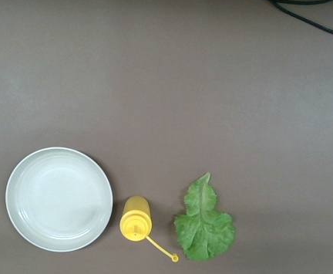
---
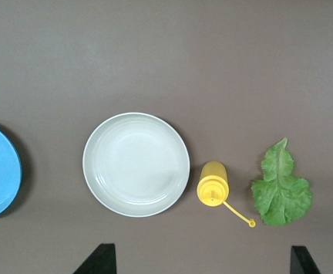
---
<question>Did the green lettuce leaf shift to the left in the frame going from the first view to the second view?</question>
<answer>No</answer>
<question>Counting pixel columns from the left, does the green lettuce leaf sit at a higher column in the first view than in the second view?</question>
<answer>No</answer>
